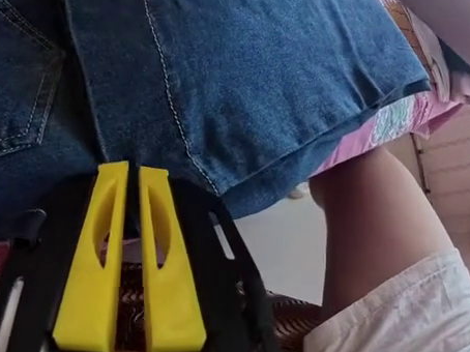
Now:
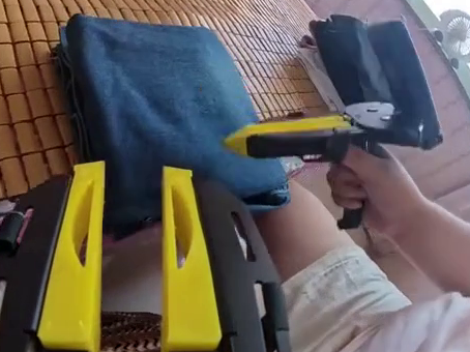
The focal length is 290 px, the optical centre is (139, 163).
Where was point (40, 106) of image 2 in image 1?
hidden
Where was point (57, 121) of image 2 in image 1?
hidden
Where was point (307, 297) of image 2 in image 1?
[398, 313]
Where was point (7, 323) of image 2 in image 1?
on the gripper
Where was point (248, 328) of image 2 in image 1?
on the gripper
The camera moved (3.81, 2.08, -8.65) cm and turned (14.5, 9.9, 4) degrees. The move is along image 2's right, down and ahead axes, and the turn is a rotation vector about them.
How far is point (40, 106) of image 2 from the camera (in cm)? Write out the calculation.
Match in image 1: hidden, so can't triangulate
Depth ≈ 30.8 cm
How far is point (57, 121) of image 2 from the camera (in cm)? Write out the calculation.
Match in image 1: hidden, so can't triangulate
Depth ≈ 30.9 cm
